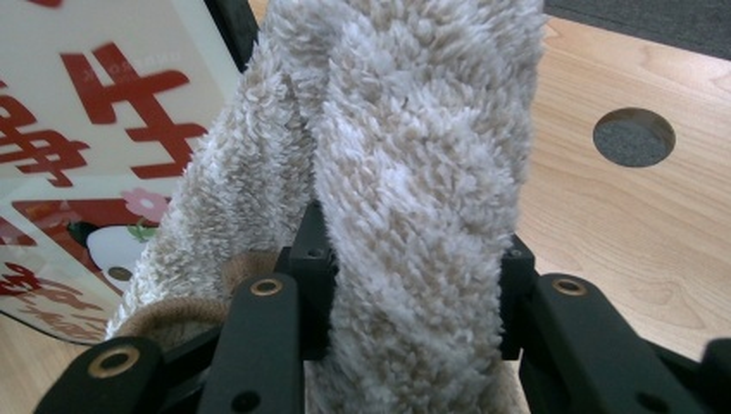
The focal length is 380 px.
In terms of distance to the camera, between the spot at pixel (602, 78) and the spot at pixel (404, 313) the larger belongs to the spot at pixel (602, 78).
The distance between the lens and the spot at pixel (668, 340) is 0.212 m.
The fluffy beige-and-white cloth located at (406, 140) lies at roughly 0.073 m from the camera.
